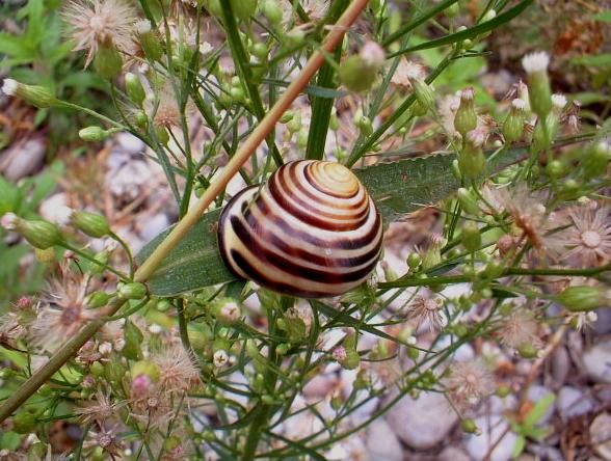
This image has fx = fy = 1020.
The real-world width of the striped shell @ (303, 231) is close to 2.1 centimetres.
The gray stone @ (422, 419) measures 1.8 centimetres across.
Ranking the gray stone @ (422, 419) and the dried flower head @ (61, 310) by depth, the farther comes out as the gray stone.
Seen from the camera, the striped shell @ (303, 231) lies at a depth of 13.2 centimetres.
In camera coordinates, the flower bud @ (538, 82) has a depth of 13.1 centimetres.
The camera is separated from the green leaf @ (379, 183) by 14.8 centimetres.
